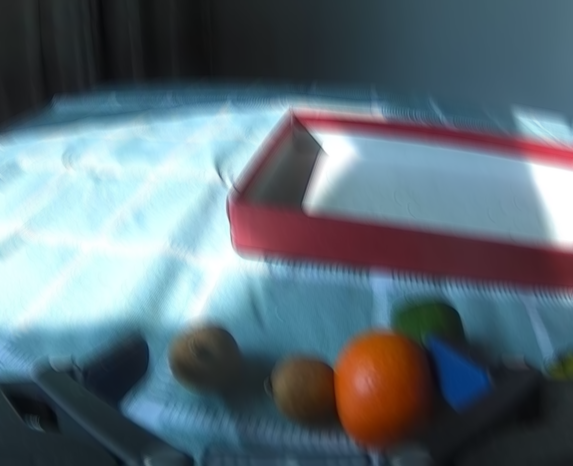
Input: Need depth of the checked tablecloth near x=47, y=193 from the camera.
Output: 30.9 cm
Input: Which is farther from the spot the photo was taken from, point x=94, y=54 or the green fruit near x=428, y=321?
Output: Point x=94, y=54
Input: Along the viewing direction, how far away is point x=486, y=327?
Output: 19.2 cm
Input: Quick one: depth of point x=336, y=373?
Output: 13.7 cm
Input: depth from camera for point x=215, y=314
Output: 20.1 cm
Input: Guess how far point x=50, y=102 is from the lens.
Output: 80.3 cm
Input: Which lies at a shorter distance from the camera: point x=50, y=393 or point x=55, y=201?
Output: Point x=50, y=393
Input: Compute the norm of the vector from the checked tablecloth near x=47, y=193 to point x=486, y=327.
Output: 33.4 cm
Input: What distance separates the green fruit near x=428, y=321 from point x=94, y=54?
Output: 97.3 cm
